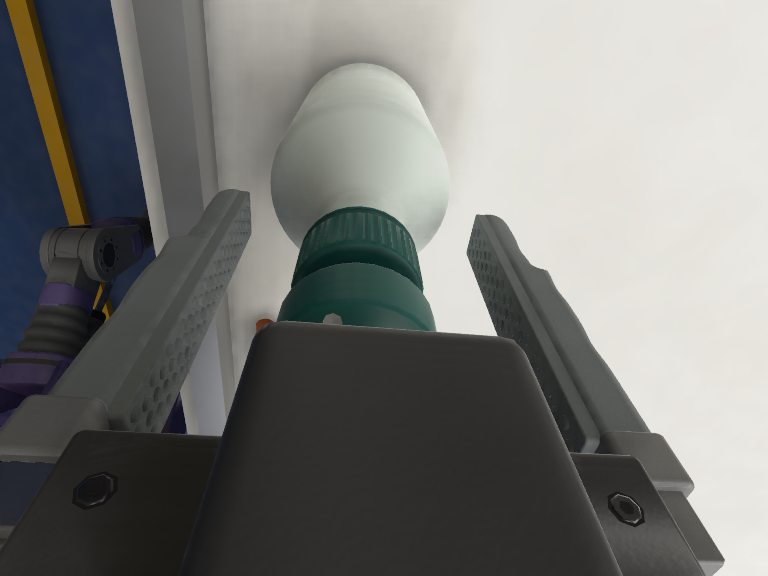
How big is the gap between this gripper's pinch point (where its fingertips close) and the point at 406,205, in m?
0.032

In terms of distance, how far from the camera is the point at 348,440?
38mm

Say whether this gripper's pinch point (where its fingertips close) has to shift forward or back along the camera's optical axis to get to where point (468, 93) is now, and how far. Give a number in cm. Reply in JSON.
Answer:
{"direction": "forward", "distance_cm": 6.6}

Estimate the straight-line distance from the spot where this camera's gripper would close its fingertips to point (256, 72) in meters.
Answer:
0.116

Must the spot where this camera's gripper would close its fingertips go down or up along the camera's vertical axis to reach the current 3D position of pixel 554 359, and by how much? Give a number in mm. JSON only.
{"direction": "down", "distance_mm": 40}

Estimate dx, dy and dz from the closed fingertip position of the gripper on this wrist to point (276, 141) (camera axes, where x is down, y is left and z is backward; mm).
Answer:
(-55, 50, -77)

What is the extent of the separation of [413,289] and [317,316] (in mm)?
21

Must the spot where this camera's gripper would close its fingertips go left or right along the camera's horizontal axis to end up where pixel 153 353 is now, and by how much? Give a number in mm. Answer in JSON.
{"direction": "left", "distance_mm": 37}

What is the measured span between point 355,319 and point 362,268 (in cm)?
1.4

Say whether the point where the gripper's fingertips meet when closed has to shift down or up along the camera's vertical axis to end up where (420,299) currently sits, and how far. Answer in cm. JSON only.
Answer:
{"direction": "down", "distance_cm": 2.6}

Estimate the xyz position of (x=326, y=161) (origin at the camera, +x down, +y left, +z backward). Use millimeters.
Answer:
(-39, 18, -137)

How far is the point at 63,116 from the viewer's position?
107.0 cm

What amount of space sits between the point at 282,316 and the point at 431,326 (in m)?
0.028

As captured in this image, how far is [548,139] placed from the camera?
0.247 metres

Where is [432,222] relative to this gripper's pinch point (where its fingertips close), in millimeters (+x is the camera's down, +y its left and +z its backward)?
(1, -25, 10)

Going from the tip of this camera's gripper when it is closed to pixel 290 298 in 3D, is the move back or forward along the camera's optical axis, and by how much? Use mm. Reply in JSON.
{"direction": "back", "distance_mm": 79}

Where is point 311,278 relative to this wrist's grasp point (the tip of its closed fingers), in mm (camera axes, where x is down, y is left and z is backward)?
(22, 7, 78)

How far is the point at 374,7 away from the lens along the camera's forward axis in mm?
211

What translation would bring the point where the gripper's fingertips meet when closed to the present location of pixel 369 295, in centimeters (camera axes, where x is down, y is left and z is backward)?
(2.5, -0.5, 8.7)

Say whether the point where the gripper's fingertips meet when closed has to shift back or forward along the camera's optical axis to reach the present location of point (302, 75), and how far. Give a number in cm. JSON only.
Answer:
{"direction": "forward", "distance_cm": 5.9}
